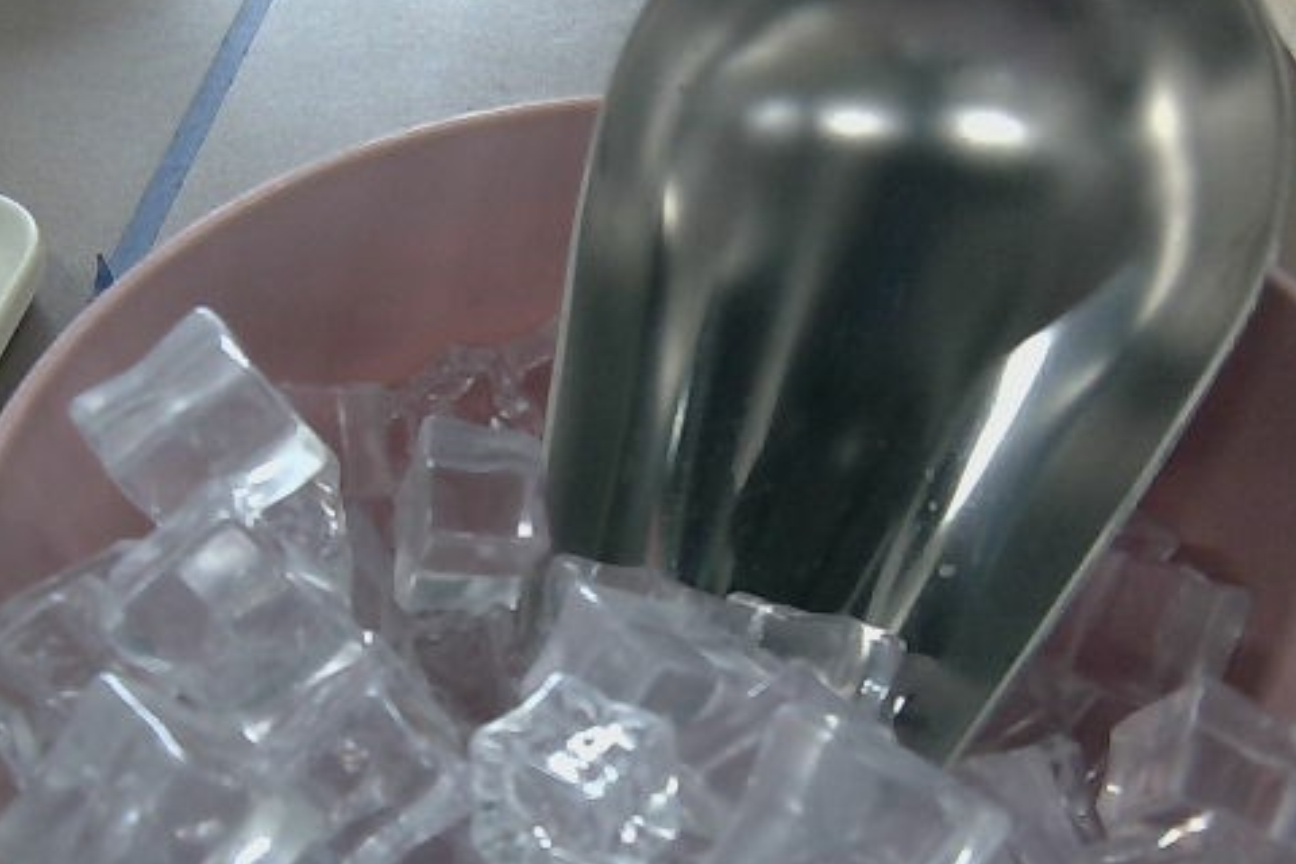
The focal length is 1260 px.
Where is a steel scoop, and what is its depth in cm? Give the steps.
Pixel: (927, 228)
Opposite edges: (608, 96), (1185, 420)
Apparent size = sqrt((1185 - 608)^2 + (420 - 96)^2) = 662 px
True size: about 9.9 cm
Depth = focal length * true size / apparent size = 1260 * 9.9 / 662 = 18.8 cm
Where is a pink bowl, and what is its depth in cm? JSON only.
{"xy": [411, 247], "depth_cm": 24.2}
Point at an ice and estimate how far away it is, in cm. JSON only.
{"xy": [1197, 749], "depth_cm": 18.8}
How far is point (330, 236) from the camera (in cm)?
23.3
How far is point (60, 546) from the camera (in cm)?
19.4
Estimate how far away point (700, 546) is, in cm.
22.5
